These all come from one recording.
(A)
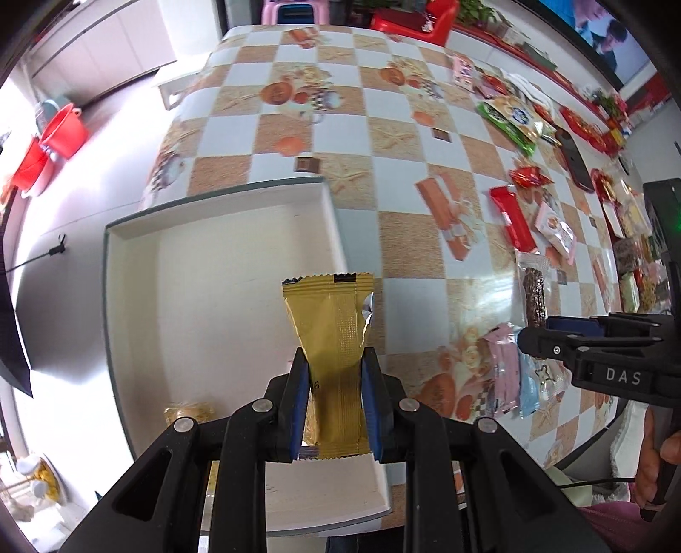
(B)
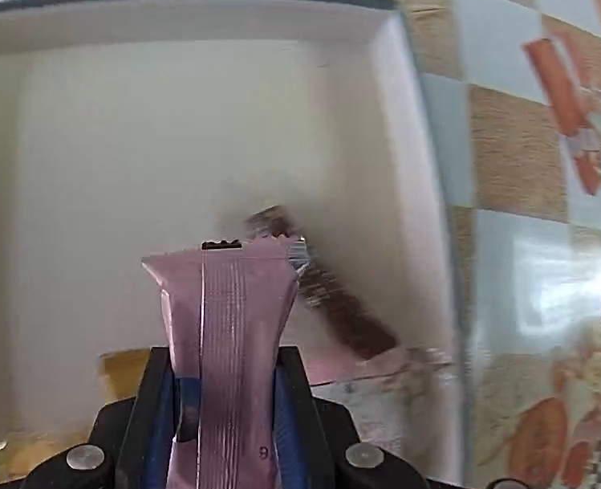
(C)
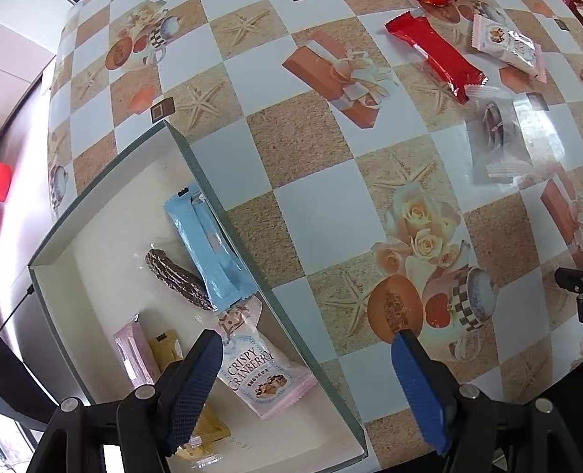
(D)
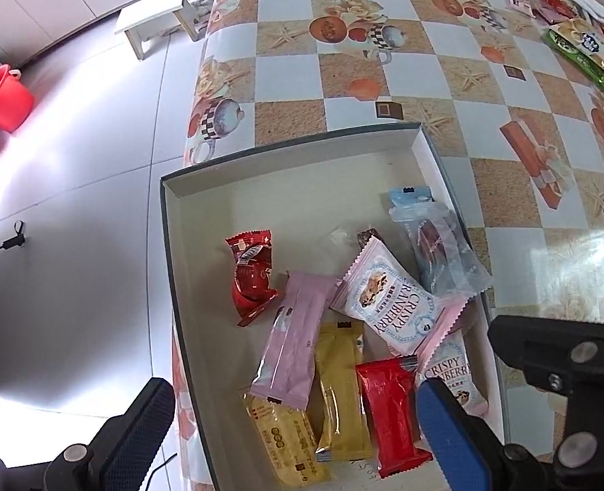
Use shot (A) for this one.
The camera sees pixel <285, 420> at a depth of 7.2cm.
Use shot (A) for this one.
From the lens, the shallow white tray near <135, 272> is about 18.7cm away.
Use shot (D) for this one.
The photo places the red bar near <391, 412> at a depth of 19.0cm.
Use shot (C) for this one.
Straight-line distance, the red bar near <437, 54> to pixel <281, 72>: 12.6cm.
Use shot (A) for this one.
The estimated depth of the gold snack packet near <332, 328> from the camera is 10.8cm.
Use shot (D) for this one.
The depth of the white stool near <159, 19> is 95.4cm.
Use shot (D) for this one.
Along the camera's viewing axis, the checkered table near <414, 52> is 29.9cm out.
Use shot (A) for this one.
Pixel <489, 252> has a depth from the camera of 23.8cm.
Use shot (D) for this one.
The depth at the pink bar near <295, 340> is 20.9cm.
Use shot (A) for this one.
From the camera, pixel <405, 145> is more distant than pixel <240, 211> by 3.8cm.
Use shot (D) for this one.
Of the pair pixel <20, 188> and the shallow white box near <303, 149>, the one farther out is pixel <20, 188>.
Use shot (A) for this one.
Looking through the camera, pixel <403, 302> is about 21.8cm away.
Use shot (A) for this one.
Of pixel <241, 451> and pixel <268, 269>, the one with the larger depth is pixel <268, 269>.
